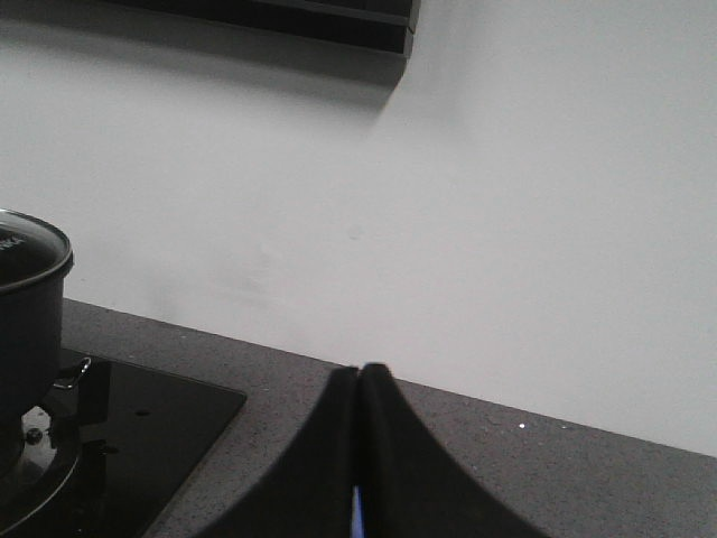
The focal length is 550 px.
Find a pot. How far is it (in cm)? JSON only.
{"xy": [24, 381], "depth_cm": 30.4}
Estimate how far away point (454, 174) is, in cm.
52.2
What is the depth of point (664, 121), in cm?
48.4
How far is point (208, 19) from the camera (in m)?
0.46
